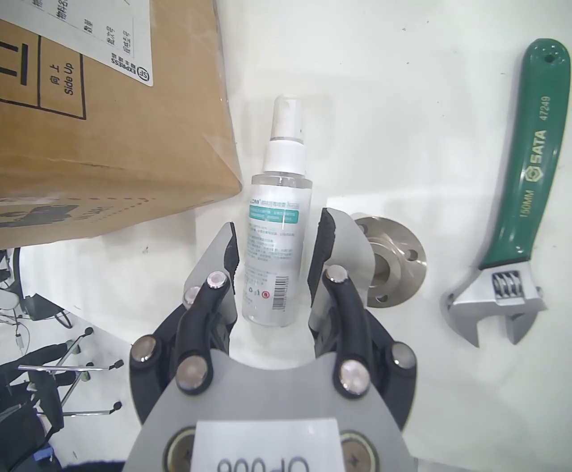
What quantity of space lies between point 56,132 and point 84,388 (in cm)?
306.4

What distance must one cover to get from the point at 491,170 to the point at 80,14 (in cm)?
20.1

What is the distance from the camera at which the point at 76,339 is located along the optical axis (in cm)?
190.2

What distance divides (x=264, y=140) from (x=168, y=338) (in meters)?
0.141

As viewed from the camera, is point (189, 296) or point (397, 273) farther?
point (397, 273)

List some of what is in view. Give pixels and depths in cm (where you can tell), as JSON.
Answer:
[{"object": "small clear spray bottle", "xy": [277, 196]}, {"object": "green-handled adjustable wrench", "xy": [523, 200]}, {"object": "round steel flange", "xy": [395, 268], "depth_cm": 11.0}]

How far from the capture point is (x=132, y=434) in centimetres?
159.1

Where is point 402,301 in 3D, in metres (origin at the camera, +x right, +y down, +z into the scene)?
(0.071, 0.042, 0.119)

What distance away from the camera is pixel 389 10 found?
0.114 meters

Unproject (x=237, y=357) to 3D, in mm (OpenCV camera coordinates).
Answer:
(-36, 121, 197)

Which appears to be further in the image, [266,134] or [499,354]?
[266,134]

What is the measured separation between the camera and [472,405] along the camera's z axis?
0.365 feet

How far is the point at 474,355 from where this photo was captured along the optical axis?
0.110 m

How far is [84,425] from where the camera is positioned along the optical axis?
212.2 centimetres

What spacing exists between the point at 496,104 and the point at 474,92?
0.040 feet

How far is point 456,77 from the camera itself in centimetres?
10.4

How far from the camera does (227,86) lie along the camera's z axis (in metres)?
0.174

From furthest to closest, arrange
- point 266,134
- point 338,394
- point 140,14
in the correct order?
point 266,134, point 140,14, point 338,394
